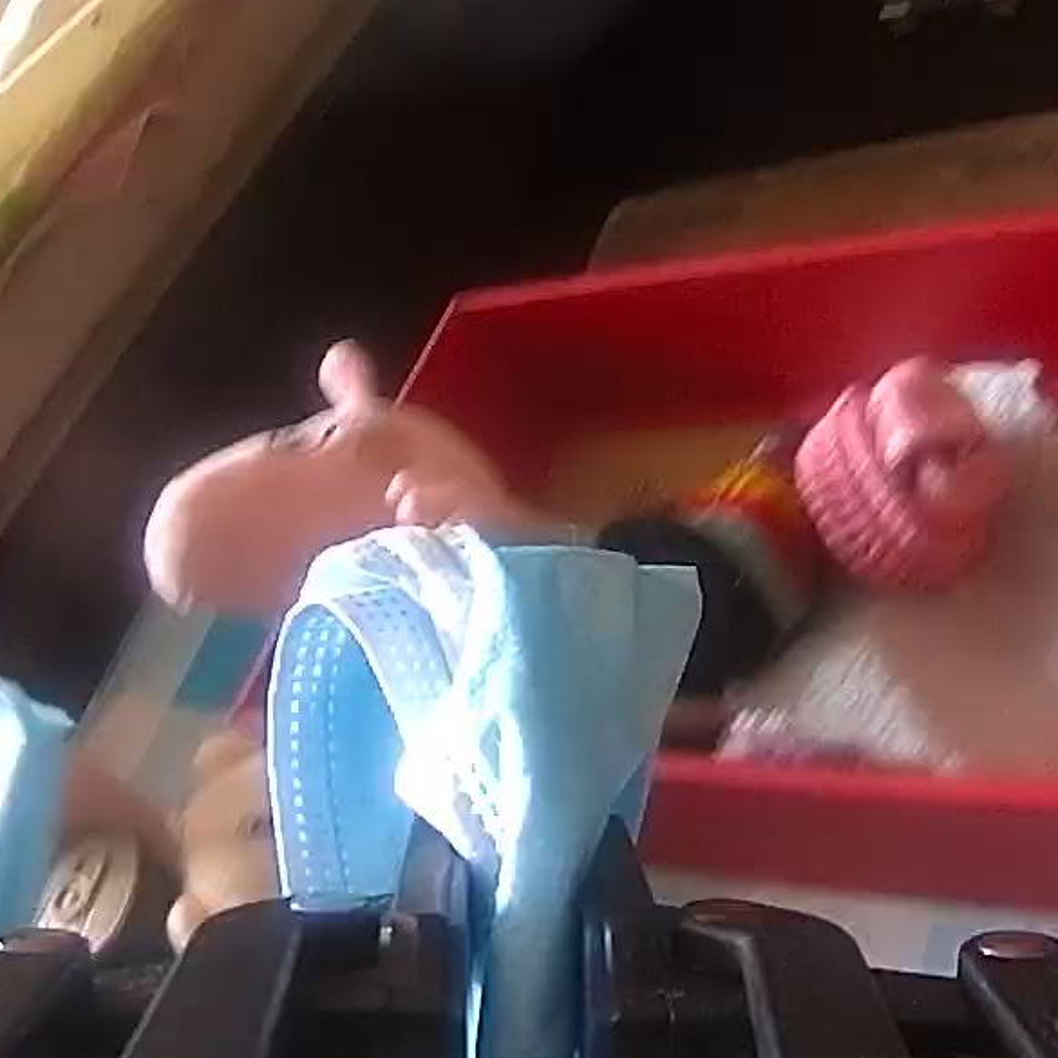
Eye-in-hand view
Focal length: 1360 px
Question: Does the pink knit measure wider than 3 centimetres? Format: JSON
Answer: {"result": true}

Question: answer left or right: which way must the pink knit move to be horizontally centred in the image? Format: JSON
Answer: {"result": "left"}

